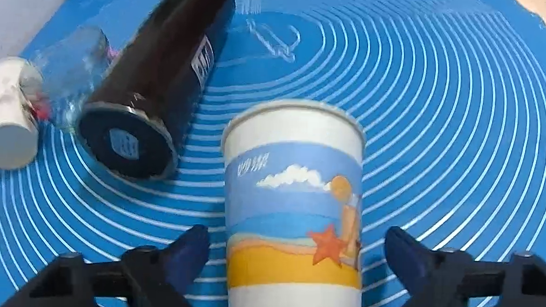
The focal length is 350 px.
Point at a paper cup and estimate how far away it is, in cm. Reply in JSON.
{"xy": [293, 213], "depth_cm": 11.8}
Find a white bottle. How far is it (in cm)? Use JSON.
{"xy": [9, 119], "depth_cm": 19.9}
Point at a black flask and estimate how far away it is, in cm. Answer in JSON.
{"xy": [158, 78], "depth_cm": 18.9}
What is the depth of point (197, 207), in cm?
19.7
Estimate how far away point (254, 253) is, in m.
0.116
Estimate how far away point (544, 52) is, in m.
0.286
